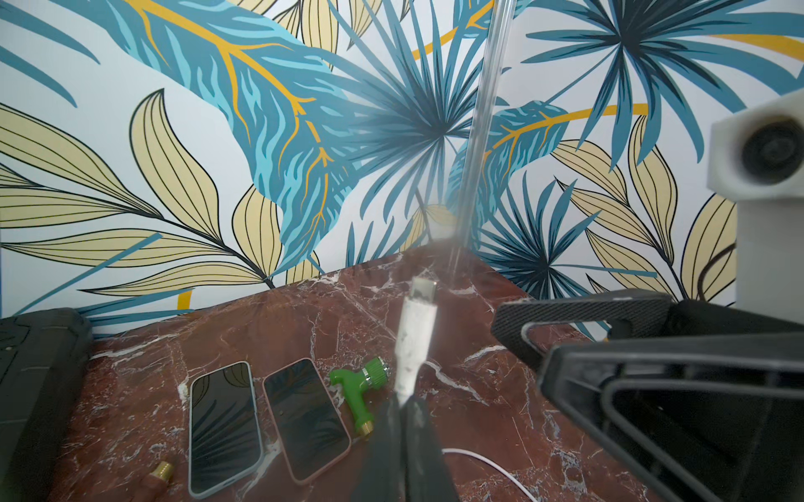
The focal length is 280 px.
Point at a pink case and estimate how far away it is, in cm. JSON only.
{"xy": [304, 416], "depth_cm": 37.3}
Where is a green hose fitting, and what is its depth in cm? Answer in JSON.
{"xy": [360, 386], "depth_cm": 39.9}
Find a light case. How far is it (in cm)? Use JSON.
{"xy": [224, 422], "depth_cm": 35.7}
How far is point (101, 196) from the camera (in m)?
0.39
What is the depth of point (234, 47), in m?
0.40
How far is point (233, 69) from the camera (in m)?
0.41
